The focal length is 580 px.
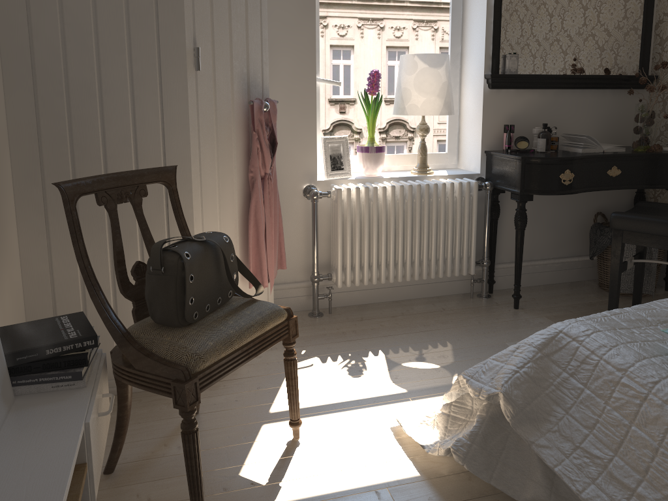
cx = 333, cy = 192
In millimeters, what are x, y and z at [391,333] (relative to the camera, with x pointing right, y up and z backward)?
(278, -677, -2774)

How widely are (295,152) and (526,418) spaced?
1.79 m

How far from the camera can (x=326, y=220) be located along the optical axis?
3037mm

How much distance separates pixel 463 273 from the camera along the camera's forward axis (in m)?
3.14

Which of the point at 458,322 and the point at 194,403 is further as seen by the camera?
the point at 458,322

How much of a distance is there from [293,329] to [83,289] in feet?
2.77

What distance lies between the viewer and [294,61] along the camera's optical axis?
286cm

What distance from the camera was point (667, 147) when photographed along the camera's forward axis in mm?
3228

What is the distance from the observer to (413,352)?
101 inches

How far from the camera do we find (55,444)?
1.14 m

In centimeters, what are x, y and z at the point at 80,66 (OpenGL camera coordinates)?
(-88, 44, -201)

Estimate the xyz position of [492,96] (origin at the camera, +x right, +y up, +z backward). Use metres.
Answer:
(0.88, 0.53, -3.19)

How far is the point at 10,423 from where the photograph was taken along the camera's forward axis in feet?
3.99

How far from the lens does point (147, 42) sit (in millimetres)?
2058

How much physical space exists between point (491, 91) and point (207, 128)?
1.70 metres

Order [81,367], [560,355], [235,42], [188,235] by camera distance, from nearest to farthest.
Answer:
1. [81,367]
2. [560,355]
3. [188,235]
4. [235,42]

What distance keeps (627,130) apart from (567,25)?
0.77 meters

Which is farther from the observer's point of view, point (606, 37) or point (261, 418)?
point (606, 37)

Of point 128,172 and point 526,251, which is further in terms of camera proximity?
point 526,251

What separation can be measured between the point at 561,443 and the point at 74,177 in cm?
176

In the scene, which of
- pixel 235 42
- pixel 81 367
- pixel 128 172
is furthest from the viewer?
pixel 235 42

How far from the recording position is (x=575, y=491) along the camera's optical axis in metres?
1.30

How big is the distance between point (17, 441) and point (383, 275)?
2049 mm
